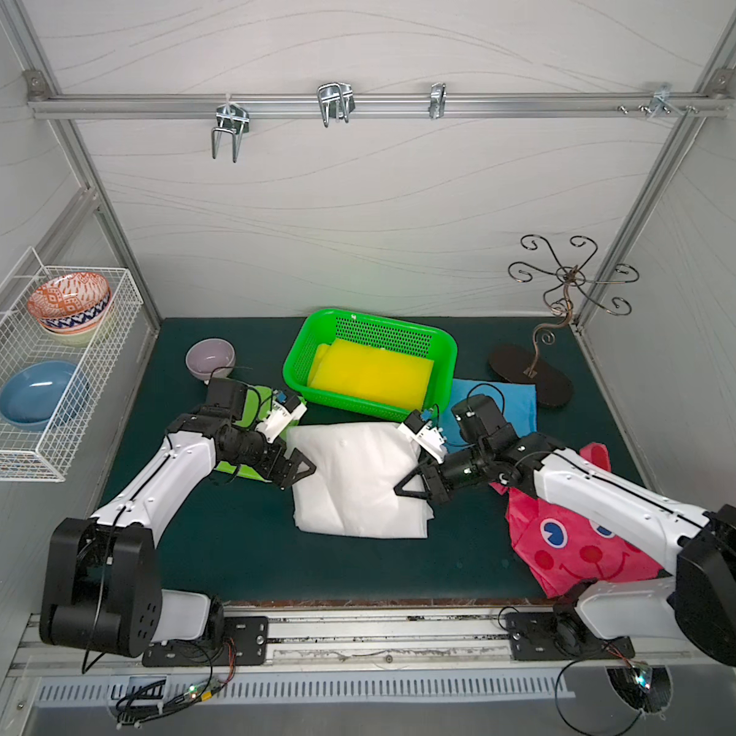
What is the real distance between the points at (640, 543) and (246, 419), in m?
0.56
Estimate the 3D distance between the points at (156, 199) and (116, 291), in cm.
35.2
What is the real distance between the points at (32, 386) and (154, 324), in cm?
58.9
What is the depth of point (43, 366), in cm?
66.7
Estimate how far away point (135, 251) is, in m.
1.08
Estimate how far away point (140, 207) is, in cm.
99.6
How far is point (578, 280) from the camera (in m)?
0.87
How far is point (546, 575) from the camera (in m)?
0.81
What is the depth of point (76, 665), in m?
0.73
